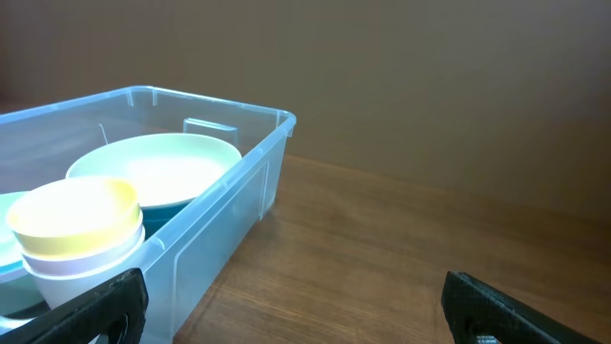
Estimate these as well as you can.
(1) Fingertips to the container at <52, 133>, what's the distance (mm)? No need to be exact.
Solution: 404 mm
(2) Could you estimate how far the yellow cup is from the camera (mm)? No need to be exact.
Solution: 204 mm
(3) Gripper needs to go left or right to reach the yellow cup?
Solution: left
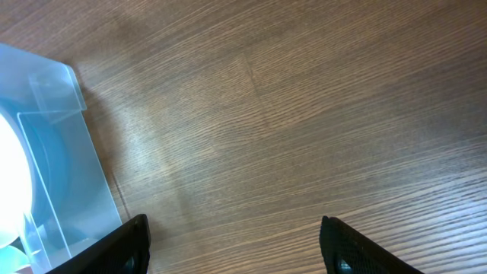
(4) Fingertips to the container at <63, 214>, what's the distance (mm)? No need to be exact.
Solution: 243 mm
